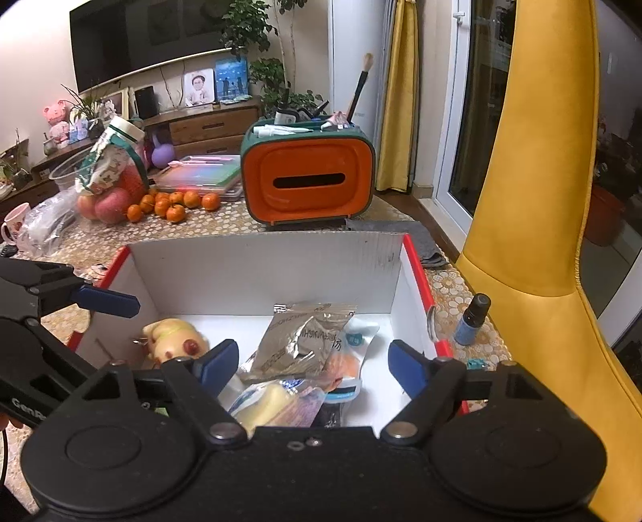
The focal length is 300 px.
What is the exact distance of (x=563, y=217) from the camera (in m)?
0.262

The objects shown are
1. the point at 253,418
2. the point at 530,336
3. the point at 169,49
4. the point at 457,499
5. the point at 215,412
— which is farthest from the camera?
the point at 169,49

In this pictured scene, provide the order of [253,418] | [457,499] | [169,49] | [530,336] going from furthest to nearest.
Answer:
[169,49]
[530,336]
[253,418]
[457,499]

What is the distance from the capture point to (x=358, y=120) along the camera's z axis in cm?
142.9

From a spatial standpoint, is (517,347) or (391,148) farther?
(391,148)

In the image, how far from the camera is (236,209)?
0.521 meters

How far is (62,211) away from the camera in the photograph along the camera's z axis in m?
0.480

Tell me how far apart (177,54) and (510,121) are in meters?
1.901

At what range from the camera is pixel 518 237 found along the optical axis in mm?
308

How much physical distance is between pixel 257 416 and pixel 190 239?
0.170m

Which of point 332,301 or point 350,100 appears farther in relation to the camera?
point 350,100

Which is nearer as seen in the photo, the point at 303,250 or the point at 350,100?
the point at 303,250

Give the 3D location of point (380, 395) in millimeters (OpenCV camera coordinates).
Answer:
(61, 112, 256)

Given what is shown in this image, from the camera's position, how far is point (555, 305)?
292 mm

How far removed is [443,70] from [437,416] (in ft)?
5.034

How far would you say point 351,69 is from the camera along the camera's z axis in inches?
49.34

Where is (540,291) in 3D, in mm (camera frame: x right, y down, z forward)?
(289, 22, 304)

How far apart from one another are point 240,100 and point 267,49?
351mm

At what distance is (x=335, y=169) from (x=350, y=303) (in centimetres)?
19.7

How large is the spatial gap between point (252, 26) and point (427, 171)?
1.236 metres

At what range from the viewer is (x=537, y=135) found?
0.247 metres

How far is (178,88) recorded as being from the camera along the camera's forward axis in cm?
152.4

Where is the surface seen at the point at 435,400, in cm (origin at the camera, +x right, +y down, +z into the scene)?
(3.0, 3.2, 6.6)
